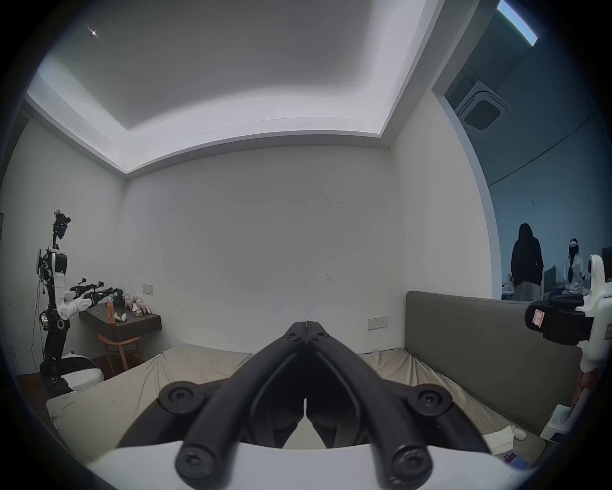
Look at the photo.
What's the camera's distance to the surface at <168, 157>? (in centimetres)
145.5
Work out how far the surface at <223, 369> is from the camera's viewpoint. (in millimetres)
984
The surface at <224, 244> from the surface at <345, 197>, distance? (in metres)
1.103
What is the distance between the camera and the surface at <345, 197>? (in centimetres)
148.7
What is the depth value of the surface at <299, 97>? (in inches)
48.6
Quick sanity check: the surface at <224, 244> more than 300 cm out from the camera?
No.
